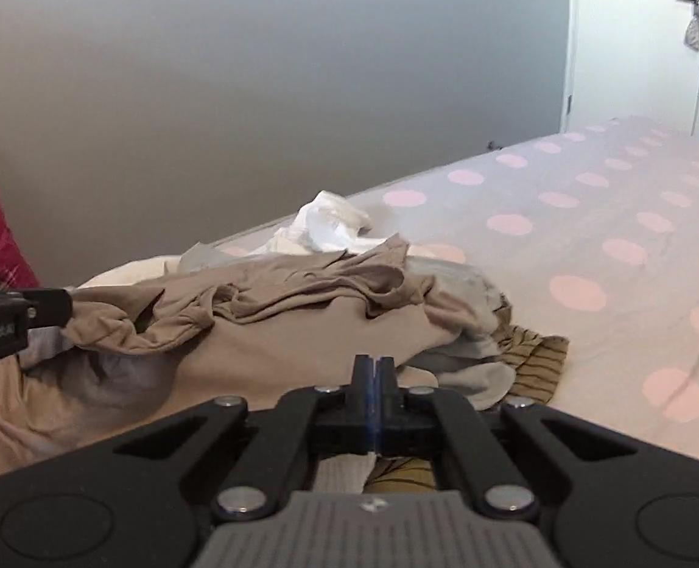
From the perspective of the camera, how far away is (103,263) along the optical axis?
1.288 metres

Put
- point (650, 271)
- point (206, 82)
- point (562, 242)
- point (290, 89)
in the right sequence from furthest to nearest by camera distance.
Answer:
point (290, 89)
point (206, 82)
point (562, 242)
point (650, 271)

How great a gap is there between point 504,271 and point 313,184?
3.860 feet

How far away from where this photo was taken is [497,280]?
517mm

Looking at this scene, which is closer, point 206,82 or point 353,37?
point 206,82

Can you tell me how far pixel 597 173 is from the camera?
2.637ft

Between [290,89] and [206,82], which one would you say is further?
[290,89]

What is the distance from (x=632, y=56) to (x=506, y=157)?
68.52 inches

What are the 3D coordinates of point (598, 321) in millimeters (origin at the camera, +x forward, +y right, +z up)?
(440, 268, -44)

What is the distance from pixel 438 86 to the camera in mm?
1712

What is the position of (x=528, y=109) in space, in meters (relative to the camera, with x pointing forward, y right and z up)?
(2.105, 0.925, 0.902)

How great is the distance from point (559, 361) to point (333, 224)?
1.002 feet

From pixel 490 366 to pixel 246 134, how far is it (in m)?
1.239

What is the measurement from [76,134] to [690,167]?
1.616 metres

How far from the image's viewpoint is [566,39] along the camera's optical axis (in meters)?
2.045

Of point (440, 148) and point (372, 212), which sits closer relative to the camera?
point (372, 212)

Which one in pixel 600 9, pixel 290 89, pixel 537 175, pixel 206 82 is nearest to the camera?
pixel 537 175

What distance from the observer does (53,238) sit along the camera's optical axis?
1.148 m

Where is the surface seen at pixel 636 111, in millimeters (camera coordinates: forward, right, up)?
(1940, 1520, 906)

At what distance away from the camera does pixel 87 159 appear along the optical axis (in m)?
1.115

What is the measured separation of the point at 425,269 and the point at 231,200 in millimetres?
1158

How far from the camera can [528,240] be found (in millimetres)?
591

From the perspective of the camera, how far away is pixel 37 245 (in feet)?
3.688
